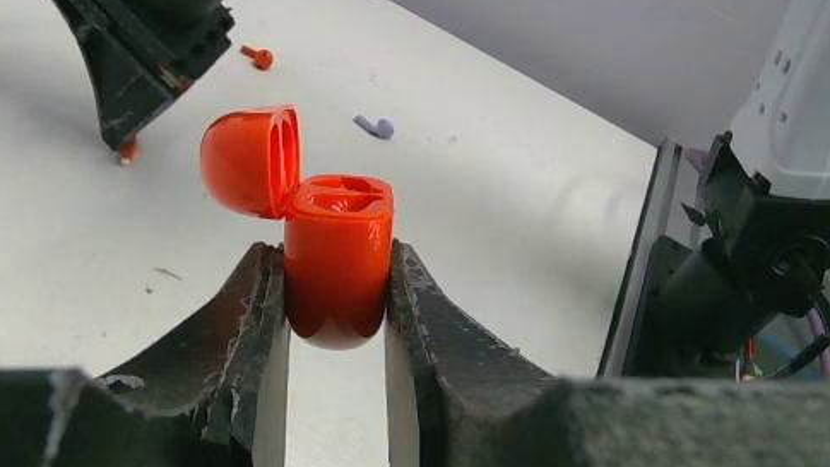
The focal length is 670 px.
**Quick check: width of the lid?**
2.0 centimetres

**the depth at the lid?
(a) 12.1 centimetres
(b) 7.1 centimetres
(c) 20.8 centimetres
(d) 35.7 centimetres**
a

